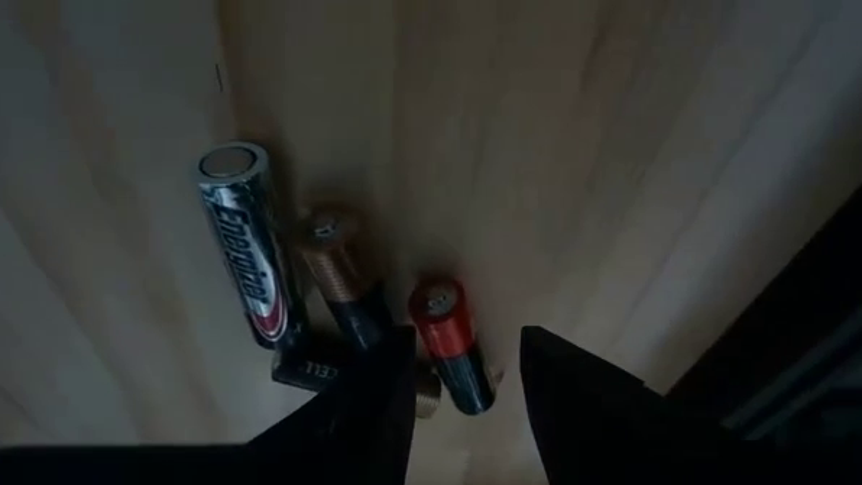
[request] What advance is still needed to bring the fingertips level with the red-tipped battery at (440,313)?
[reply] 0.006 m.
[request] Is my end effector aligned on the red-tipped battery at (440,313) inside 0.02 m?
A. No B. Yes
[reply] B
